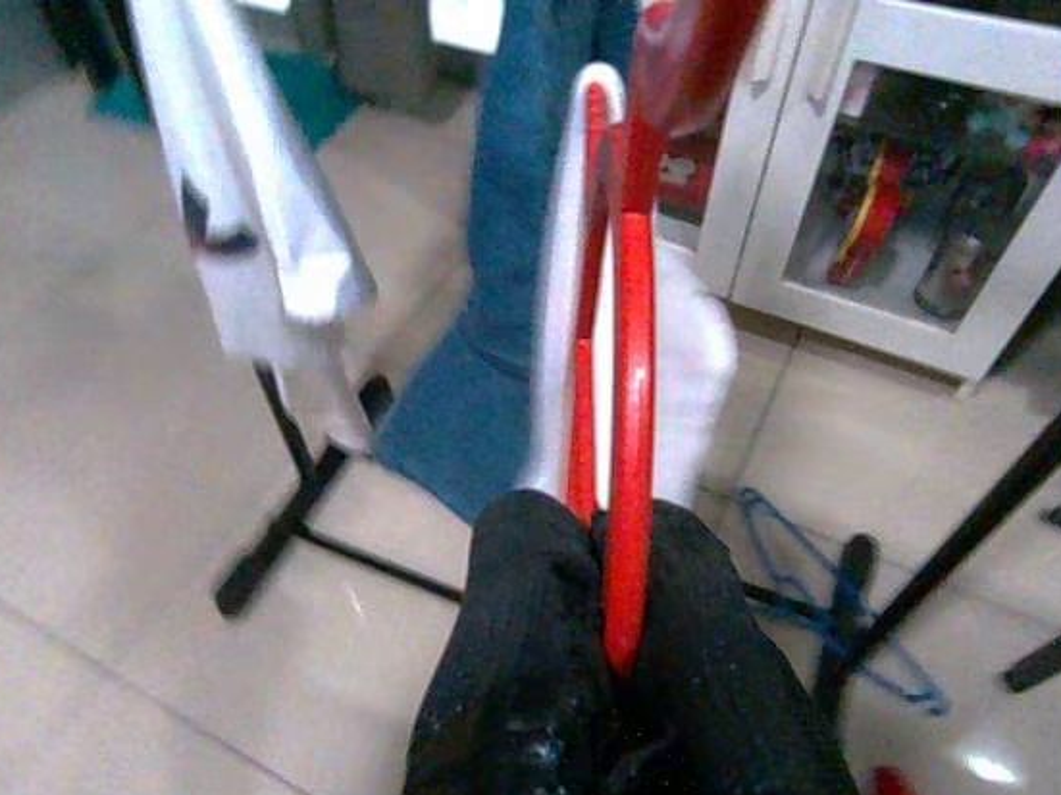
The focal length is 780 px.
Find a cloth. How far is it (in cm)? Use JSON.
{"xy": [280, 260], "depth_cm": 47.3}
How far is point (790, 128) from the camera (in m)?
0.927
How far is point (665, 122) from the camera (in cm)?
6.8
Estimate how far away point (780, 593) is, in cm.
93.2
